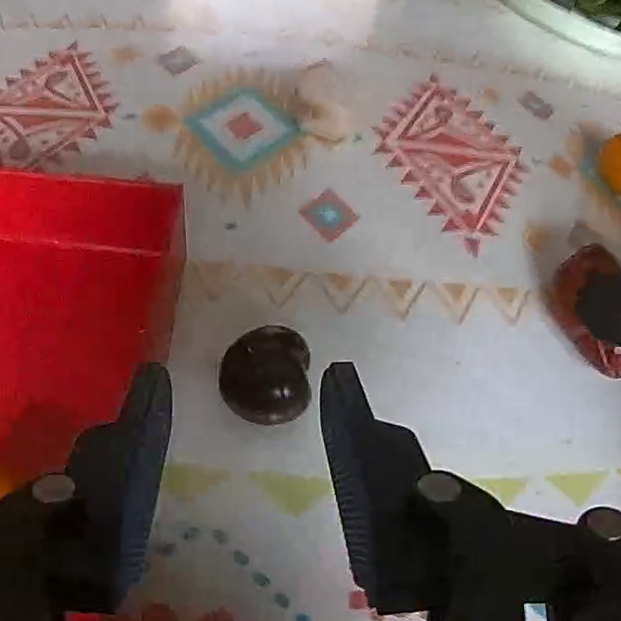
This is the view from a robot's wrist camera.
Input: How far away does the dark round fruit seen at column 261, row 373 sit from the point where this was shot?
Output: 144 millimetres.
Input: From this photo, how wide is the dark round fruit seen at column 261, row 373?
Output: 23 millimetres.
